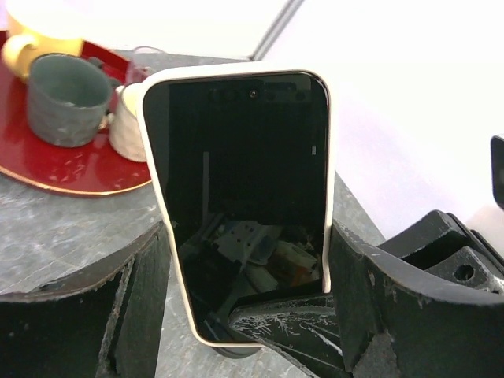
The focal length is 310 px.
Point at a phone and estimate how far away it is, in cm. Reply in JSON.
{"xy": [237, 138], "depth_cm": 11.8}
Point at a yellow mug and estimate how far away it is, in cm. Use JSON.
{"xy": [42, 27], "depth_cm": 37.6}
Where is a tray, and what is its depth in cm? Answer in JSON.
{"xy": [90, 169], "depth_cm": 41.9}
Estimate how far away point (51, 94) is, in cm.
37.9
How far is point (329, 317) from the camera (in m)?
0.150
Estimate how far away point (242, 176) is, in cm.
12.6
